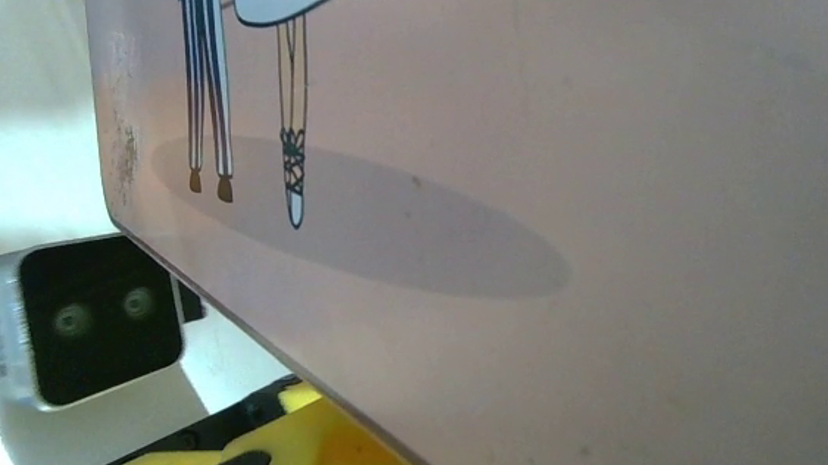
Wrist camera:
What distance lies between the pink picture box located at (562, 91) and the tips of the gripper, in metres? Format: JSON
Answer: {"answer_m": 0.066}
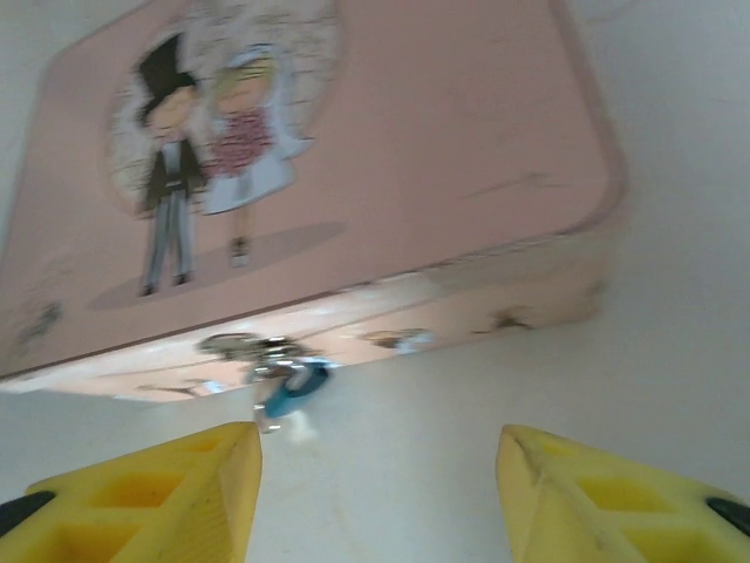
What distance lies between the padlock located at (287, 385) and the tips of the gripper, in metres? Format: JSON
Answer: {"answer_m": 0.107}
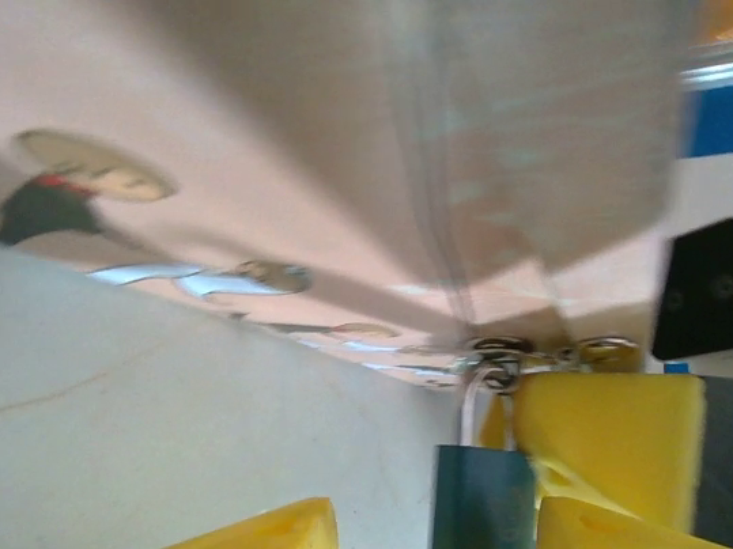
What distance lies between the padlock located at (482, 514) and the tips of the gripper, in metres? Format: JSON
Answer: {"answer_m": 0.009}
